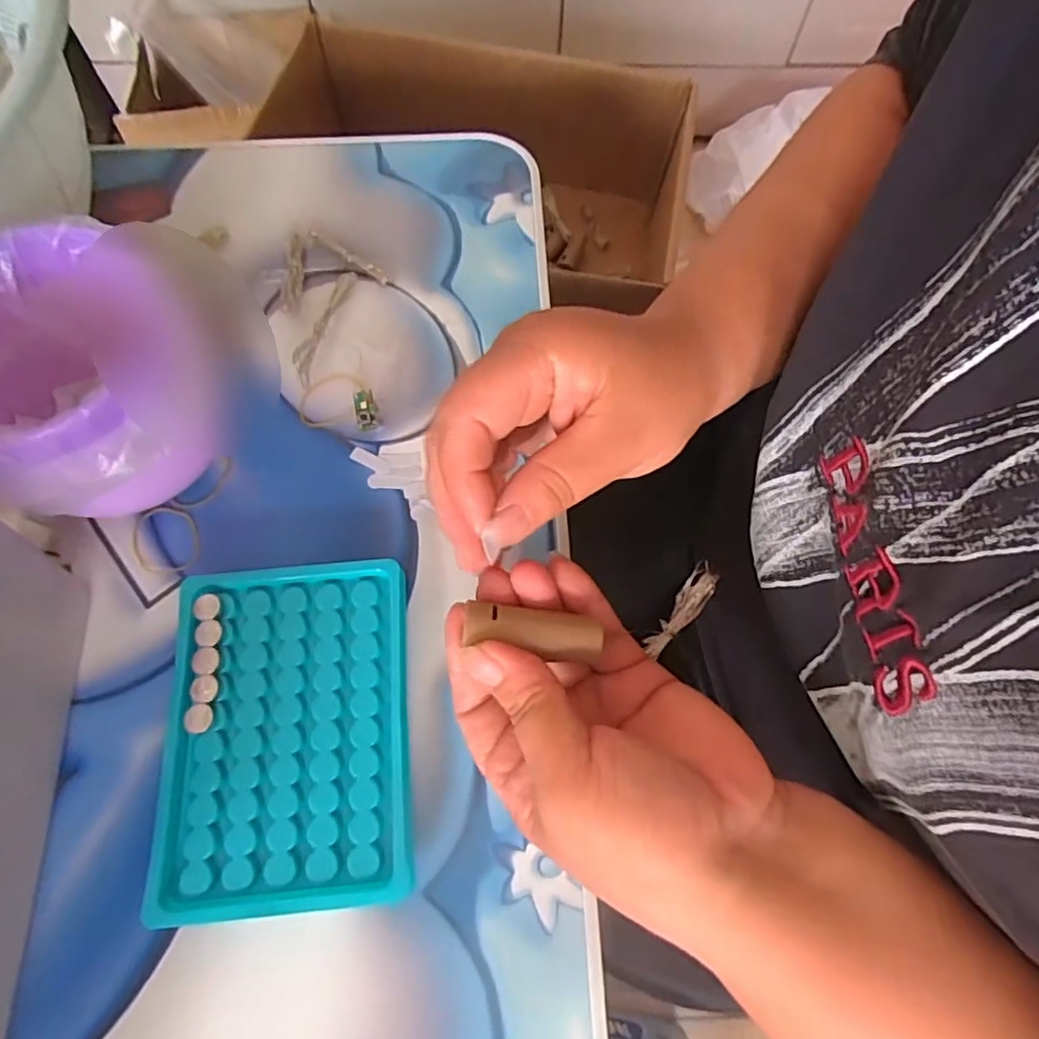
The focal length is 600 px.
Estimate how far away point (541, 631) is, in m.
0.21
